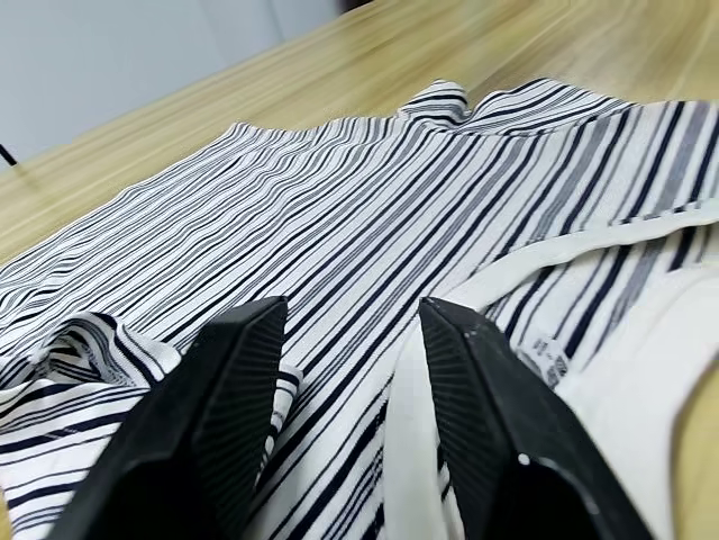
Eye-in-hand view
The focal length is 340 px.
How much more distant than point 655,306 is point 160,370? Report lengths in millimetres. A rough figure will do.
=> around 25 mm
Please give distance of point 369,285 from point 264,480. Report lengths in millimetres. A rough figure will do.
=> around 89 mm
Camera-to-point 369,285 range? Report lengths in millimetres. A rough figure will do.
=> around 161 mm
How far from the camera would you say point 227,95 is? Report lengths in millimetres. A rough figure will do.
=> around 566 mm
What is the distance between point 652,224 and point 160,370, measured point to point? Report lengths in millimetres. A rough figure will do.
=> around 205 mm
